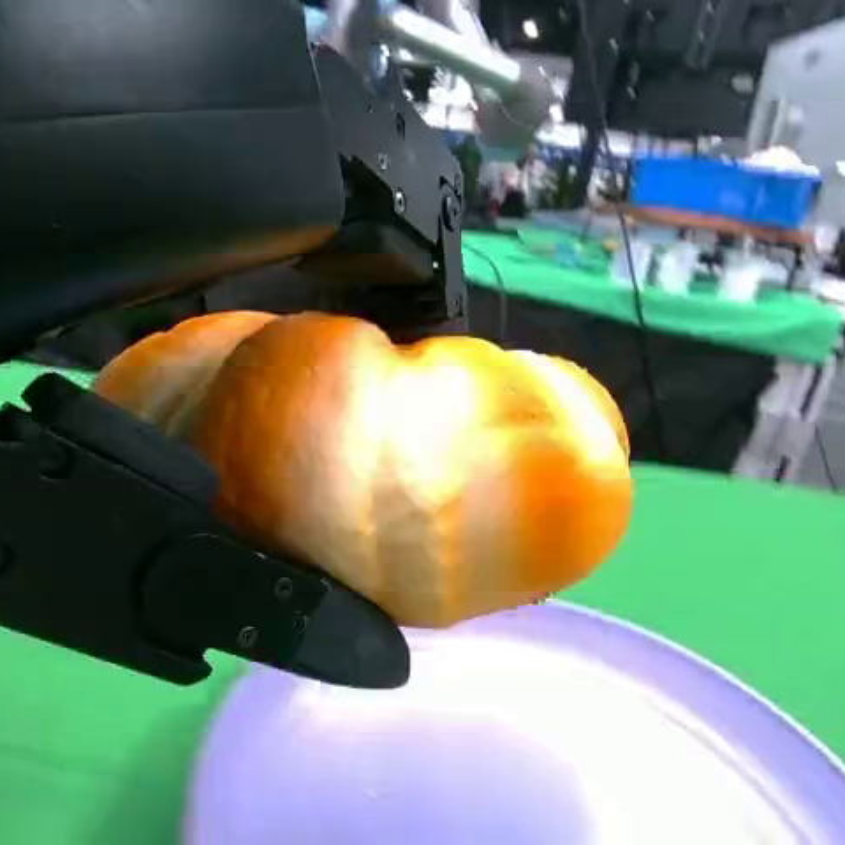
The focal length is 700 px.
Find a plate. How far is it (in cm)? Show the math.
Pixel: (562, 740)
Edges: (213, 722), (796, 722)
Apparent size = 796 - 213 = 583 px
Actual size ≈ 19.0 cm
Distance from the camera = focal length × actual size / apparent size = 700 × 19.0 / 583 = 22.8 cm
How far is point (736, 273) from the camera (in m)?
0.982
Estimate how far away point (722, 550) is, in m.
0.392
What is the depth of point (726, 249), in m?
1.012
